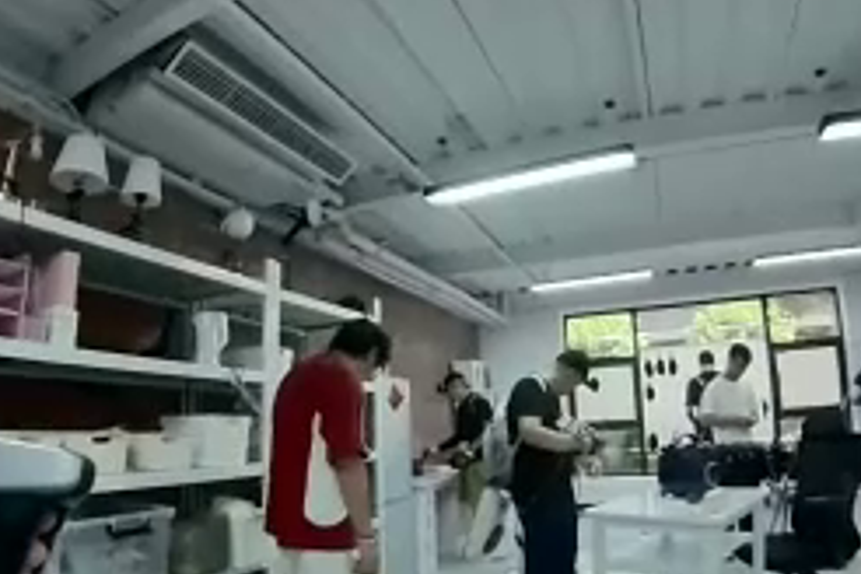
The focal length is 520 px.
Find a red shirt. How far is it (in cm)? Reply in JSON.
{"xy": [316, 404], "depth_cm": 164.8}
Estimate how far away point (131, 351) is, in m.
2.345
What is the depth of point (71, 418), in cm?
207.5
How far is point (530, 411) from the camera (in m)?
2.553
